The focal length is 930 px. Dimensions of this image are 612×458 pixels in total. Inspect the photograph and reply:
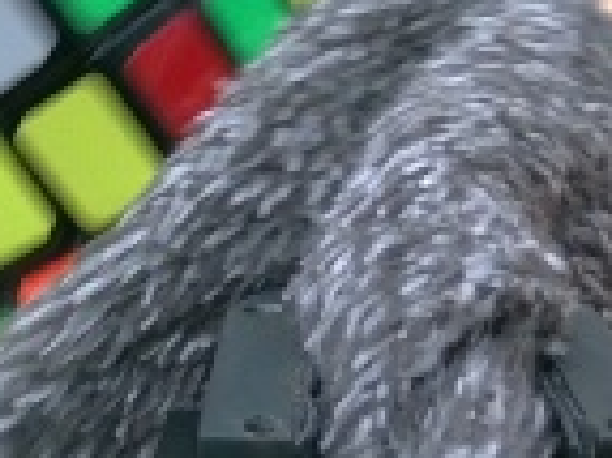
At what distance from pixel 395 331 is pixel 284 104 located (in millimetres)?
33

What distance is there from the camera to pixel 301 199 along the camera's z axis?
3.88 inches

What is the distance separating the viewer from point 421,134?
0.097 m

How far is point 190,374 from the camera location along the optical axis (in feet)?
0.304

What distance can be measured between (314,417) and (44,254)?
5.4 cm

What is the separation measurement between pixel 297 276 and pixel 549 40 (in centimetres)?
4.8

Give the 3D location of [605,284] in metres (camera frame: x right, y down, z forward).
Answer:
(0.032, 0.006, 0.099)

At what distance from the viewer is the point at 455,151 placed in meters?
0.094

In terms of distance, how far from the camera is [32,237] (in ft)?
0.385

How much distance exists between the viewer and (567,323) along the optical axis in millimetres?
88

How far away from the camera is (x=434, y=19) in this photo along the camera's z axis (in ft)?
0.394

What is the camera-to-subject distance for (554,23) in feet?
0.403

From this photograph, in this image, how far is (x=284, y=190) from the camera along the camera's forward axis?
0.099m

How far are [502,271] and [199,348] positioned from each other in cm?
3.2

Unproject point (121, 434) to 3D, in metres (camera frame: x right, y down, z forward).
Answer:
(-0.018, 0.020, 0.089)

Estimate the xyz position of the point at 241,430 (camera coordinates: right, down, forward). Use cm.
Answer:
(-0.5, 1.6, 7.3)
